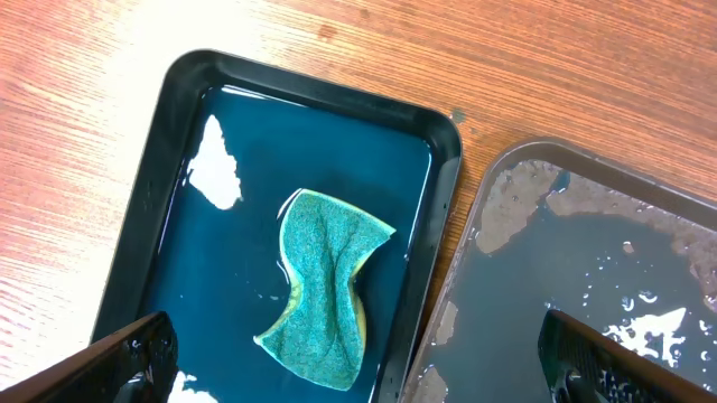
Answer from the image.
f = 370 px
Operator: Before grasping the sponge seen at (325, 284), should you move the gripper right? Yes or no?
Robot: no
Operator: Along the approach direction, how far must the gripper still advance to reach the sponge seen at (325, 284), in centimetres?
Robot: 10.9 centimetres
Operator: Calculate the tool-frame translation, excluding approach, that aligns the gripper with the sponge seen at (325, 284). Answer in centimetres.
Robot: 2.1 centimetres left, 7.3 centimetres down
